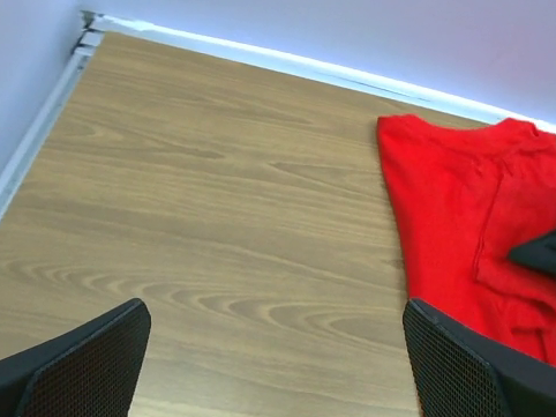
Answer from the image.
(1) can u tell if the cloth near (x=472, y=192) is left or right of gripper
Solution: right
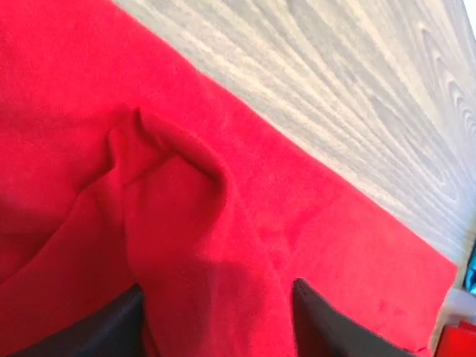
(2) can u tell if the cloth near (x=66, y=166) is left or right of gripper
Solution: left
